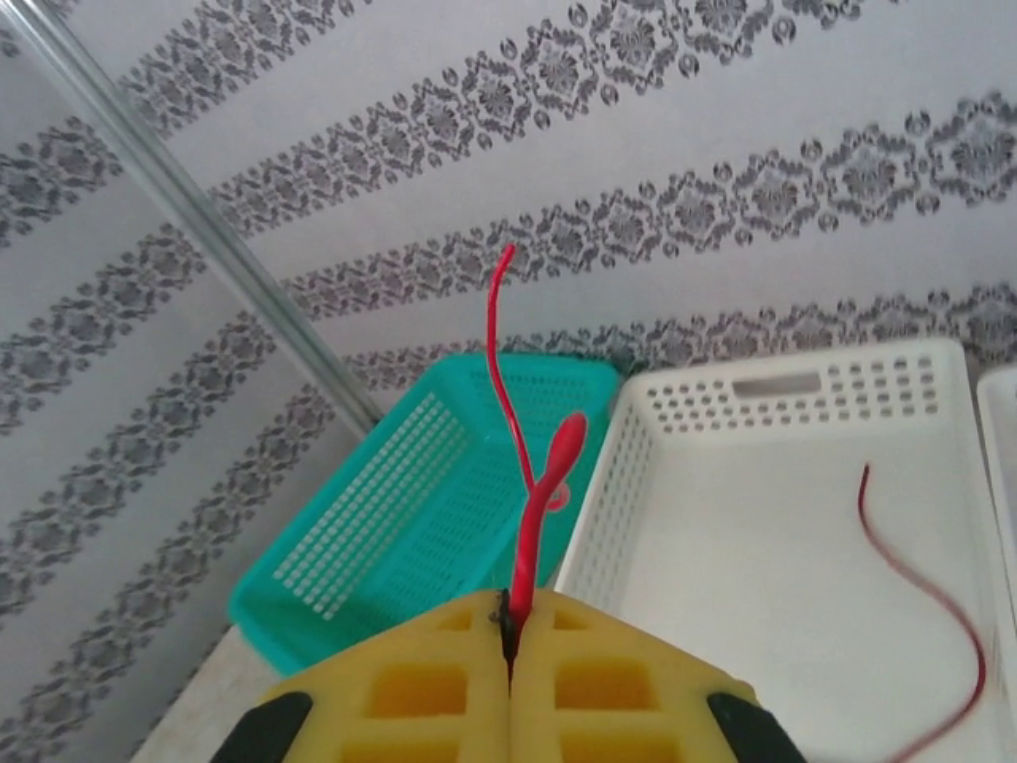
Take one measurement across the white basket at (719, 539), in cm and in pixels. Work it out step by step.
Real span ≈ 25.3 cm
Edges: (569, 551), (1001, 551)
Apparent span = 1001 - 569 = 432 px
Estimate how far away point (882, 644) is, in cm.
38.4
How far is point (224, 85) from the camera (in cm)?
60.7
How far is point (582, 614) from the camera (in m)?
0.08
